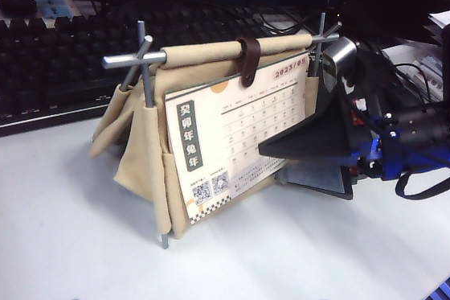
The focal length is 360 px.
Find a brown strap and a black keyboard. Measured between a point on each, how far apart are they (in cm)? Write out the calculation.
Brown strap: pixel (250, 58), depth ≈ 29.9 cm
Black keyboard: pixel (39, 76), depth ≈ 37.7 cm
Offset in the image plane ≈ 21.3 cm
Depth offset = 37.7 - 29.9 = 7.8 cm
Straight-line distance = √(offset in the image plane² + depth offset²) = √(21.3² + 7.8²) = 22.7 cm
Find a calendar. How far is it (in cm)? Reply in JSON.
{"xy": [220, 121], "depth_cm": 31.0}
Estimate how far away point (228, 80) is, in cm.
29.8
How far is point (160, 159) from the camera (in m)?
0.283
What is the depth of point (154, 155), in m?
0.279
